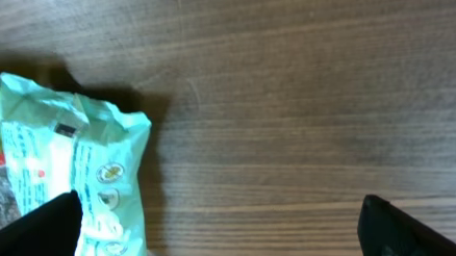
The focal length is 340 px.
Measure how far the packet at <73, 141> is from the gripper's fingertips.

9.2 centimetres

